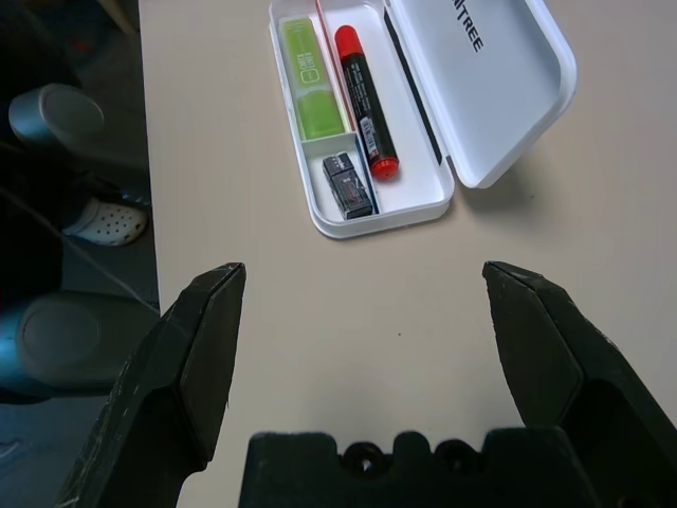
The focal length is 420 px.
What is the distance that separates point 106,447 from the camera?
67 millimetres

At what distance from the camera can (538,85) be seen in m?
0.184

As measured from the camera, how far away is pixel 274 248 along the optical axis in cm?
24.2

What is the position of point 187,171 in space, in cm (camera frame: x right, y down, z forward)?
(-9.2, -5.1, 26.4)

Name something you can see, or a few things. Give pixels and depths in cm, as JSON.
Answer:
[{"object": "case", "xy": [502, 74], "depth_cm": 21.1}]

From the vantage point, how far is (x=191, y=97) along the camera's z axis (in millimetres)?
288

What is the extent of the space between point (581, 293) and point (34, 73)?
0.615 metres

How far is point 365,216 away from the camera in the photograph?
246mm

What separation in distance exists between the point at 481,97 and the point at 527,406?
183 millimetres

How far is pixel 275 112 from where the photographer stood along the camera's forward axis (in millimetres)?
282

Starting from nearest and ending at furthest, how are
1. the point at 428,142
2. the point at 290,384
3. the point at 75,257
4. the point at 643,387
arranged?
the point at 643,387 → the point at 290,384 → the point at 428,142 → the point at 75,257

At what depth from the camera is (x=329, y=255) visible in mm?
239

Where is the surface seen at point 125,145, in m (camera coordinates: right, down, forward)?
(-0.231, -0.120, 0.462)

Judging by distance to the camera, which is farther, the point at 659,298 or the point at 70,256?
the point at 70,256

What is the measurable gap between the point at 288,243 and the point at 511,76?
0.146 m

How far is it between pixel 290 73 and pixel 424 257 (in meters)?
0.160

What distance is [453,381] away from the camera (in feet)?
0.691

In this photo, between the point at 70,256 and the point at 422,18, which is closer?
the point at 422,18
